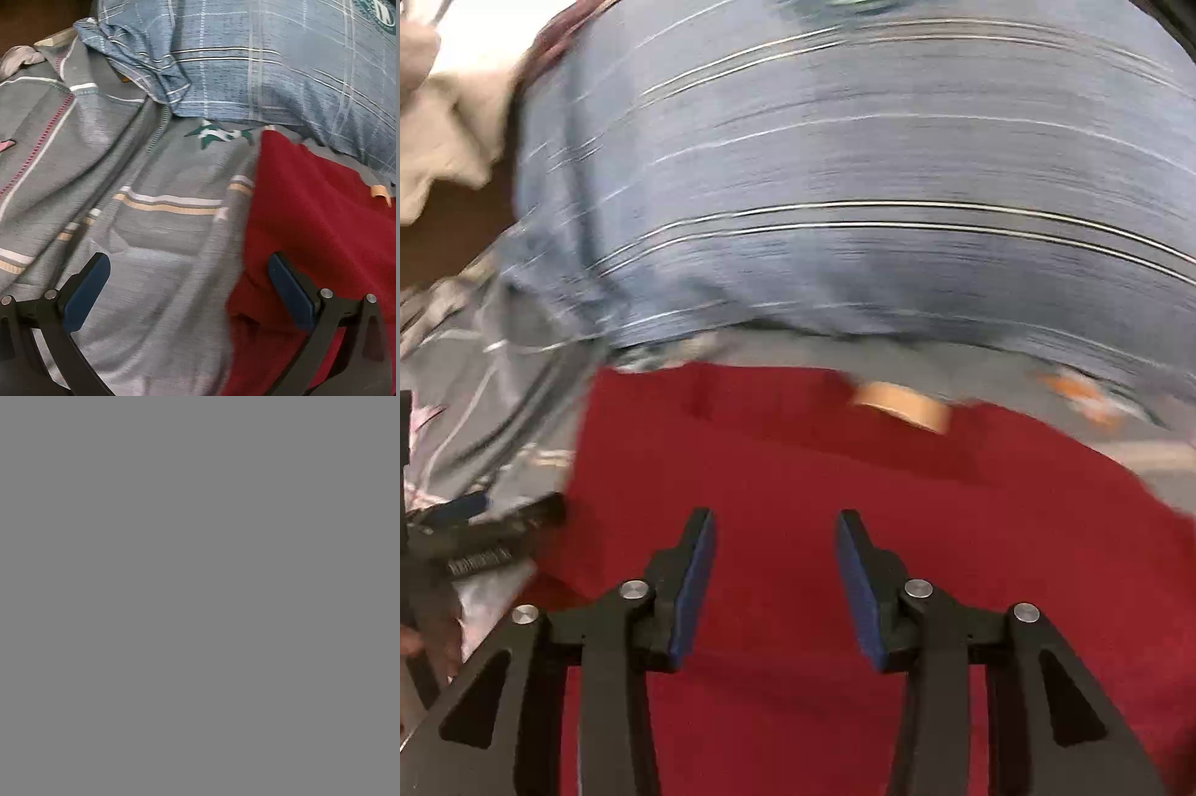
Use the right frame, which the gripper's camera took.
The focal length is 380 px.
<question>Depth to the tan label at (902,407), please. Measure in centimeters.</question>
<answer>Approximately 20.8 centimeters.</answer>
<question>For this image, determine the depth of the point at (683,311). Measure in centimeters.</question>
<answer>Roughly 35.4 centimeters.</answer>
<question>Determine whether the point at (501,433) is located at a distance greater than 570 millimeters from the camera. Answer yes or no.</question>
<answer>no</answer>
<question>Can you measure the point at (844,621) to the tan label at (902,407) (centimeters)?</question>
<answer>About 12.0 centimeters.</answer>
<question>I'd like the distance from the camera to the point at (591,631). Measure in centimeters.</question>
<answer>That's 5.6 centimeters.</answer>
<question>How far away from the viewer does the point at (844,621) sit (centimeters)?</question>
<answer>The depth is 13.5 centimeters.</answer>
